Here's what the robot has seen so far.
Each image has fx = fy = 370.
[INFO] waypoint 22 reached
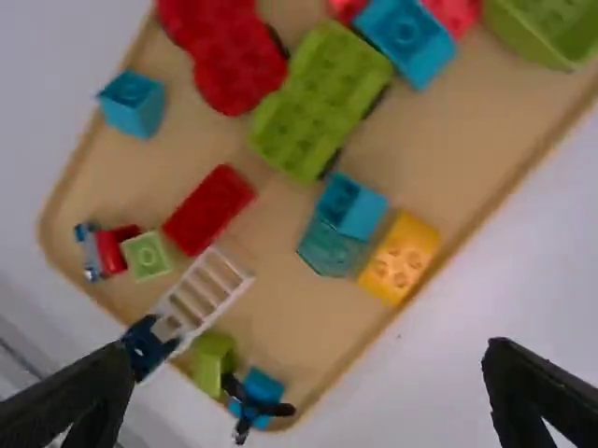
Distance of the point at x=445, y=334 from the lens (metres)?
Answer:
0.267m
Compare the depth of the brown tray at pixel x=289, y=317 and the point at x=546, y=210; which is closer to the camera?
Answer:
the point at x=546, y=210
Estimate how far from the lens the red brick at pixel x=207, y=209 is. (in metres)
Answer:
0.258m
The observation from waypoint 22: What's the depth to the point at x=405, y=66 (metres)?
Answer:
0.218m
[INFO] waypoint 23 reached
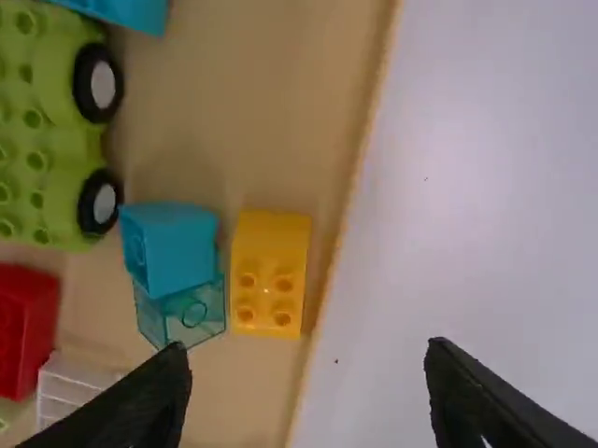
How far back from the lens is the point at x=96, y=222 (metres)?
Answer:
0.151m
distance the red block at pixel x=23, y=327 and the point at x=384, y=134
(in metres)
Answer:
0.191m
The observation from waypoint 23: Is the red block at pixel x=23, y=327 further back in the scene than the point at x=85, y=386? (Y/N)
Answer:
N
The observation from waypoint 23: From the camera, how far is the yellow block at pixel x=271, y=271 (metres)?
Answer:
0.155m
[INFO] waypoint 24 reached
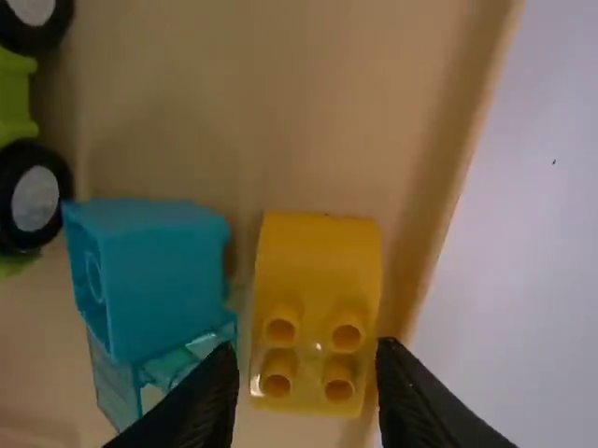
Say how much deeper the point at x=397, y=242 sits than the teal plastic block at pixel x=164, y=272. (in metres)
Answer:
0.021m
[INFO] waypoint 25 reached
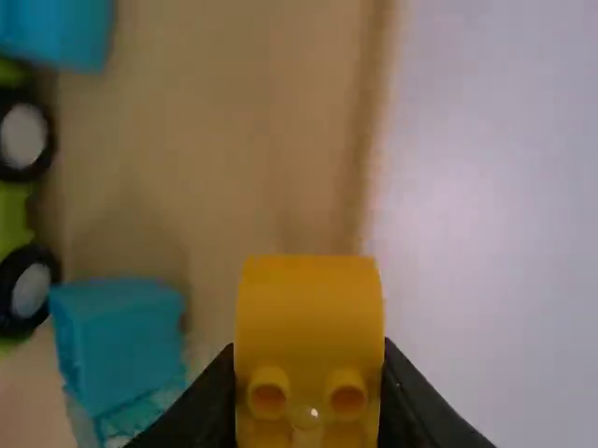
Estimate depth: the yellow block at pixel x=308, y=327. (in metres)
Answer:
0.075m
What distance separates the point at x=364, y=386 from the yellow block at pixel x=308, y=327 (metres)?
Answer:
0.017m
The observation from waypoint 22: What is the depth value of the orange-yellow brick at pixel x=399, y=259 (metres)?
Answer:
0.240m
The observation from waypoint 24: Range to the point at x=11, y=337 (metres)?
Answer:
0.125m
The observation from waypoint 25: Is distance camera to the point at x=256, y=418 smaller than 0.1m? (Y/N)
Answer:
Y
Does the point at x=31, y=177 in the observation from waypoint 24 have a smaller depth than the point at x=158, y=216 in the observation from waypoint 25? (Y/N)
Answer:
Y
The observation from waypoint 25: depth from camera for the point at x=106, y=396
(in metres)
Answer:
0.104m
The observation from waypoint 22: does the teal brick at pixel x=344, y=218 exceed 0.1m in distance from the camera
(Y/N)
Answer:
Y
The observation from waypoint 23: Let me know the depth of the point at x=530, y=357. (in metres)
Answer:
0.187m
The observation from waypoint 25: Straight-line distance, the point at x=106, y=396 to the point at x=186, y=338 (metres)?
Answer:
0.033m
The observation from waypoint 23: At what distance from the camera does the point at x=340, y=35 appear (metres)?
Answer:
0.141m
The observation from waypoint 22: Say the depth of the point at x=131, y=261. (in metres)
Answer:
0.275m
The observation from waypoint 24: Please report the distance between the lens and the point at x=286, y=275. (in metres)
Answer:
0.093m
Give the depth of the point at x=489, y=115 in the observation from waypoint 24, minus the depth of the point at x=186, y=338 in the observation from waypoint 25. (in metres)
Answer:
-0.035m
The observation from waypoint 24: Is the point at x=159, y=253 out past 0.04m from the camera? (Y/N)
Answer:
Y
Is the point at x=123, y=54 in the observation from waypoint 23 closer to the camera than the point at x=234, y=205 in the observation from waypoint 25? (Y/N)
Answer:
N
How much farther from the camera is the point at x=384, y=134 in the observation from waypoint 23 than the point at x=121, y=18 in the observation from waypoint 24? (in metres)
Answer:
0.061m
